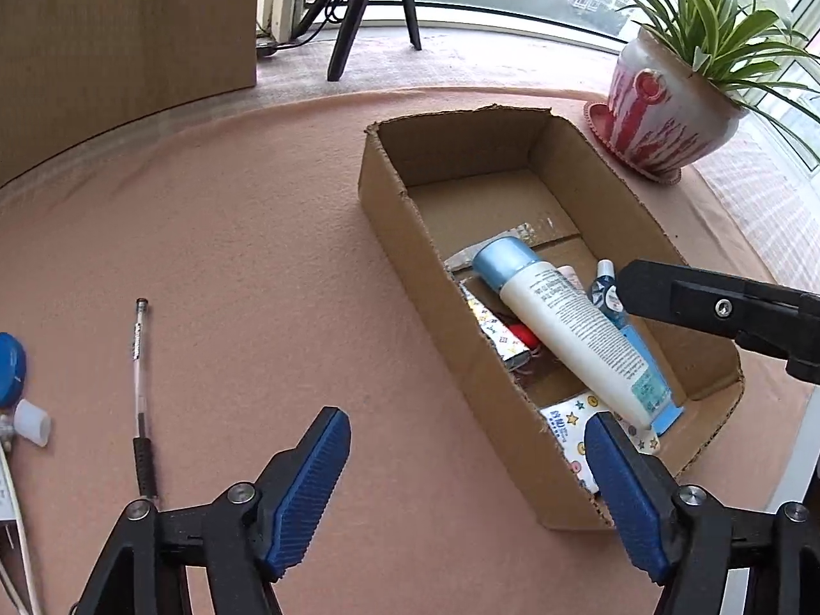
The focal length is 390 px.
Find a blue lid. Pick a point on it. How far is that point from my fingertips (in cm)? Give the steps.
Where the fingertips would meet: at (467, 409), depth ≈ 13.1 cm
Blue lid: at (502, 257), depth ≈ 23.9 cm
Ahead = object depth - fingertip depth = 23.9 - 13.1 = 10.8 cm
Right of the fingertips ≈ 2.2 cm
Down from the fingertips ≈ -6.6 cm
Total distance = sqrt(ahead^2 + right^2 + down^2) = sqrt(10.8^2 + 2.2^2 + (-6.6)^2) = 12.8 cm
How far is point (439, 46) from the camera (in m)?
0.434
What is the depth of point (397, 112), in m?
0.328
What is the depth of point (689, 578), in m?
0.047
